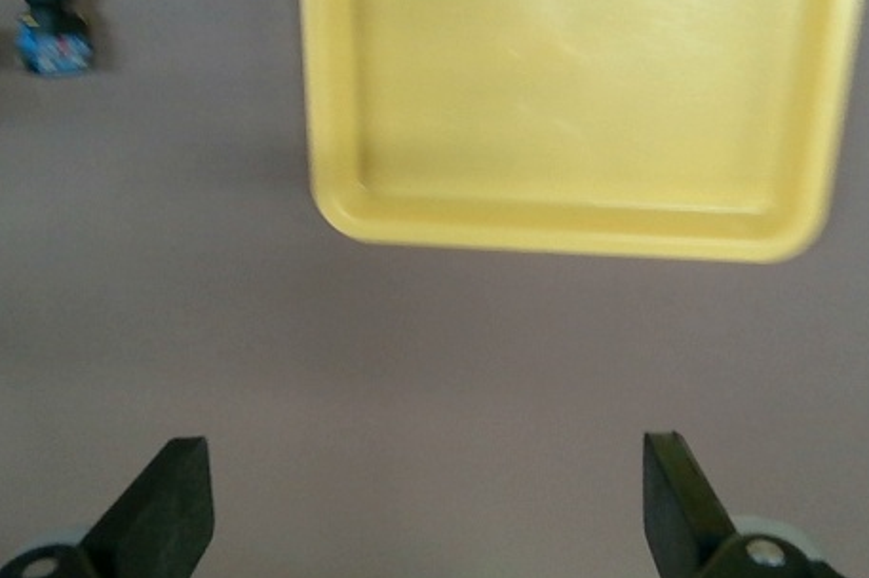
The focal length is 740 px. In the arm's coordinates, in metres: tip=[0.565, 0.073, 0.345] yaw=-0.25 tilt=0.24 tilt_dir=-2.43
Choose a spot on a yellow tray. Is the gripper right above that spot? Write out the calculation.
Yellow tray: at (579, 25)
Spot straight below the gripper: (525, 110)
Error right in the picture ≈ 0.033 m
Error up in the picture ≈ 0.056 m
Picture right, in the arm's axes = (cos(yaw), sin(yaw)) = (cos(-0.25), sin(-0.25)) = (0.969, -0.247)
Picture up, in the arm's axes = (-sin(yaw), cos(yaw)) = (0.247, 0.969)
Move = error right × picture right + error up × picture up = 0.033 × (0.969, -0.247) + 0.056 × (0.247, 0.969) = (0.046, 0.046) m
Goal = tip + move = (0.565, 0.073) + (0.046, 0.046) = (0.611, 0.119) m
Distance to move = √(0.046² + 0.046²) = 0.065 m
Lined up (within 0.02 m)? 0.065 ≥ 0.02, so no
